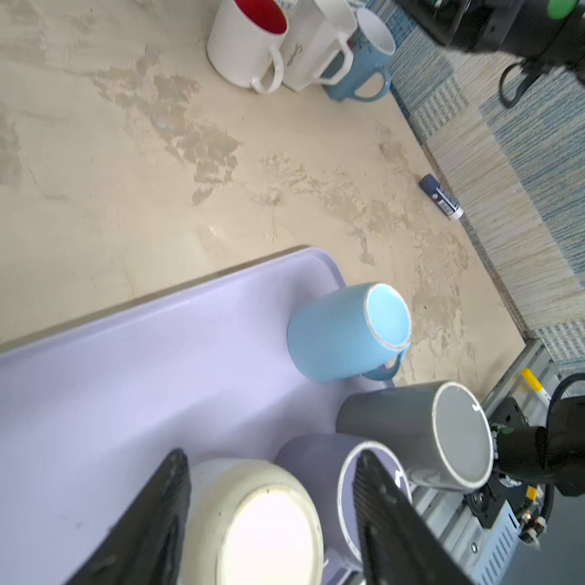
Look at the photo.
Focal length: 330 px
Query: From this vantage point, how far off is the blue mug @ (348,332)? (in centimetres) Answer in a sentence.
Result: The depth of the blue mug @ (348,332) is 28.7cm.
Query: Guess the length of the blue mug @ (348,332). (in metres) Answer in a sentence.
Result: The longest measurement of the blue mug @ (348,332) is around 0.121m.
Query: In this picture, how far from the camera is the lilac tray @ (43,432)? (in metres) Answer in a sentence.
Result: The camera sees the lilac tray @ (43,432) at a depth of 0.226m.
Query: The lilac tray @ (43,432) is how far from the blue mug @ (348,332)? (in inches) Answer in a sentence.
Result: Taking depth into account, the blue mug @ (348,332) and the lilac tray @ (43,432) are 9.3in apart.
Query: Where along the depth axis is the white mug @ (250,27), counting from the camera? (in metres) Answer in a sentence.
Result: The white mug @ (250,27) is at a depth of 0.385m.
